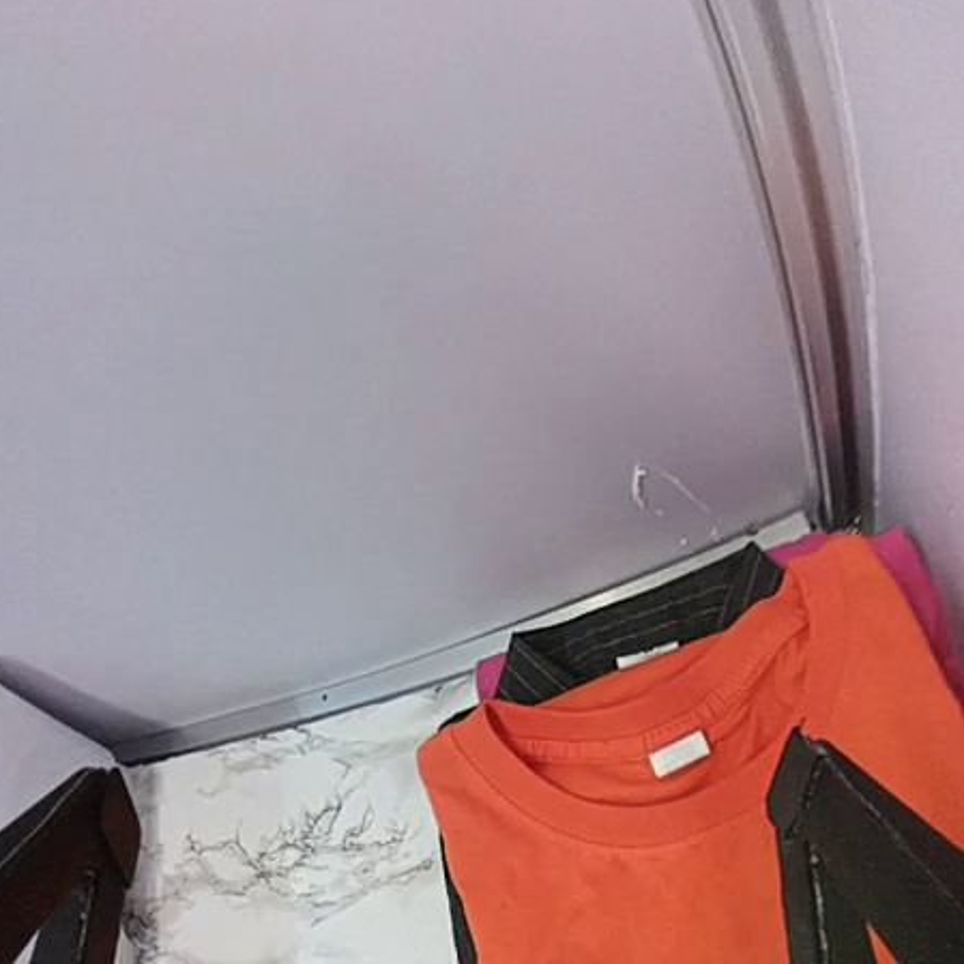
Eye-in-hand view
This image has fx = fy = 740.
Relative to the hand, does the orange T-shirt at (685, 816) fall on the left or right?
(a) left
(b) right
Answer:
b
What is the fingertip distance to the dark striped garment at (619, 632)?
(a) 299 mm
(b) 488 mm
(c) 183 mm
(d) 112 mm
Answer:
a
how far forward must the claw go to be level with the orange T-shirt at (685, 816)
(a) 116 mm
(b) 162 mm
Answer:
a
